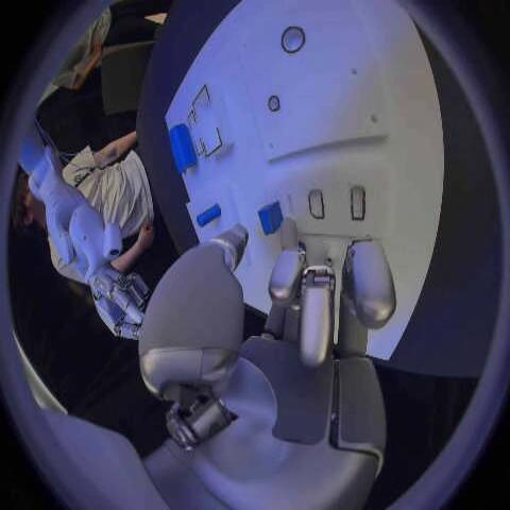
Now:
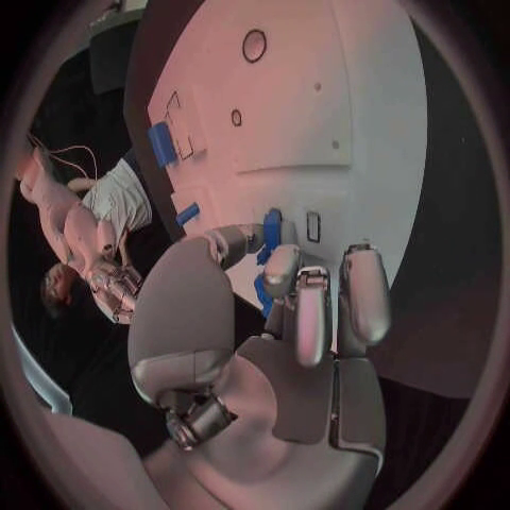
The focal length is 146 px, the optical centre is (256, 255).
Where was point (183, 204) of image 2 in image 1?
[201, 209]
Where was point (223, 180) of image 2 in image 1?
[252, 172]
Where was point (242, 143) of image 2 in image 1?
[279, 127]
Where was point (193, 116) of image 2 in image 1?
[222, 109]
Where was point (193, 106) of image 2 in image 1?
[222, 101]
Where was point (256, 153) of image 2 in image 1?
[295, 135]
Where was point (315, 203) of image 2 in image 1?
[357, 178]
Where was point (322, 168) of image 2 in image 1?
[361, 143]
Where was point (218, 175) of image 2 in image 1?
[246, 169]
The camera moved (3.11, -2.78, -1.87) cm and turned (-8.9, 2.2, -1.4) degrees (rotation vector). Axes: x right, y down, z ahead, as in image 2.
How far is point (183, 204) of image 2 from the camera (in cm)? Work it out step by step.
Match in image 1: (201, 209)
Lens distortion: too large to triangulate
Depth ~ 26.3 cm
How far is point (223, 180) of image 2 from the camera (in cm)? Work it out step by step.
Match in image 1: (252, 172)
Lens distortion: too large to triangulate
Depth ~ 16.3 cm
